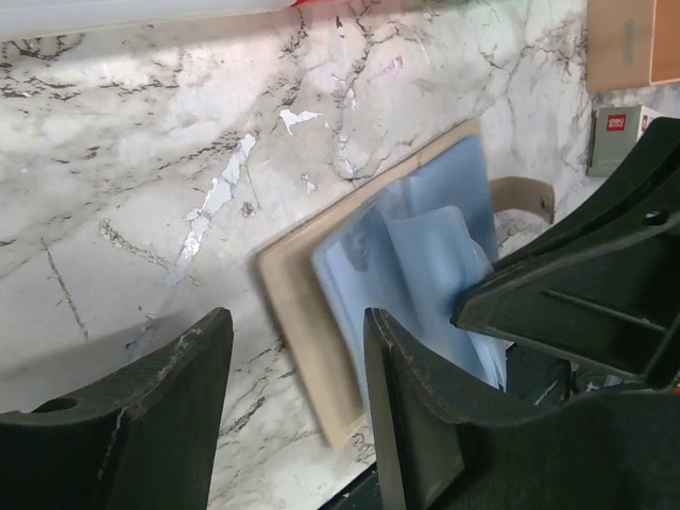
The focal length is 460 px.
<question>what depth is point column 591, row 137 at
(Unit: meters)</question>
<answer>0.388 m</answer>
<question>In terms of distance to the camera, which is greater: point column 164, row 435 or point column 310, row 125?</question>
<answer>point column 310, row 125</answer>
<question>Point column 635, row 221 closer than point column 7, row 37?</question>
<answer>no</answer>
